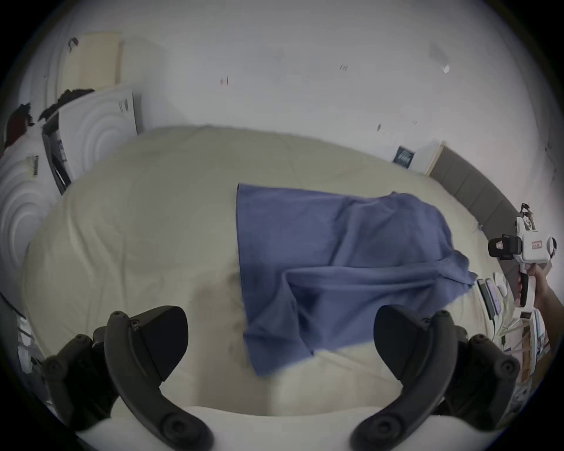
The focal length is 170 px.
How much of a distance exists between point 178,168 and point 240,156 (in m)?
0.24

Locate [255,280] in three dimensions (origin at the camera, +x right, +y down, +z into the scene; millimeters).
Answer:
(-43, 87, 254)

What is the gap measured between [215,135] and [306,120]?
544 millimetres

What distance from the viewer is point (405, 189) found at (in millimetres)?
688

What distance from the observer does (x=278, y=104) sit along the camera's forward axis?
2.639ft

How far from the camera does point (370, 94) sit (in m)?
0.72

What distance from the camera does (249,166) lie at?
21.51 inches

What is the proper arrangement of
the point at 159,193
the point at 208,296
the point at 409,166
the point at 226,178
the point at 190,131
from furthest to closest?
the point at 409,166 → the point at 190,131 → the point at 226,178 → the point at 159,193 → the point at 208,296

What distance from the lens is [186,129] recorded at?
33.25 inches

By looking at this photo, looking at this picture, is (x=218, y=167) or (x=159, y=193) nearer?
(x=159, y=193)

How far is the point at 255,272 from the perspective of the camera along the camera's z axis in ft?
0.87

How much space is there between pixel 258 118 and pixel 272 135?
141mm

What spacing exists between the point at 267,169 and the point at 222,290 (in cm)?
43.6

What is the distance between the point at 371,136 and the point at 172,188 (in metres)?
1.15

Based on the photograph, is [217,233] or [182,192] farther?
[182,192]

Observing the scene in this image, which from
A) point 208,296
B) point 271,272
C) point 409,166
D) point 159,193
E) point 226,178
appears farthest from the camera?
point 409,166

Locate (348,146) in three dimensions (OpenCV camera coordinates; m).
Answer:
(0.440, -0.528, 0.973)

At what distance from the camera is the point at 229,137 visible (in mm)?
821

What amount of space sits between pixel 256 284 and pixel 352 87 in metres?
1.12

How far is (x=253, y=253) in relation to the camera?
291 millimetres

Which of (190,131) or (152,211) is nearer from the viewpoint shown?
(152,211)

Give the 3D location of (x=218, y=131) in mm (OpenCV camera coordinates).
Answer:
(-391, -579, 864)

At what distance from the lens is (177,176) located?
1.426ft
